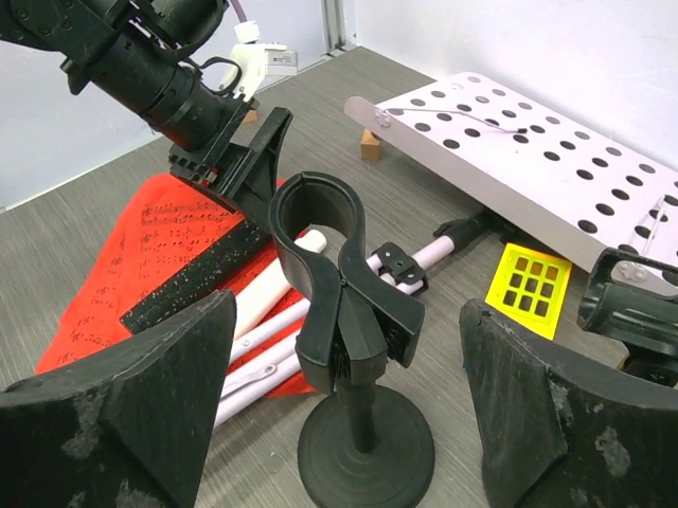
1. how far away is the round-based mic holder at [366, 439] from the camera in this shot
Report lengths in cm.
About 33.7 centimeters.
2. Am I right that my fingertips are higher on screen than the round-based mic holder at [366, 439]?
Yes.
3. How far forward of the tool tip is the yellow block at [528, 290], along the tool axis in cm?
About 16.4 centimeters.
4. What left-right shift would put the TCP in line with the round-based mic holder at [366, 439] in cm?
Right 1.2 centimeters.
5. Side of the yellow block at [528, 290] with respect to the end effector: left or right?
Right.
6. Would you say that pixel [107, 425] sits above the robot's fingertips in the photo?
No.
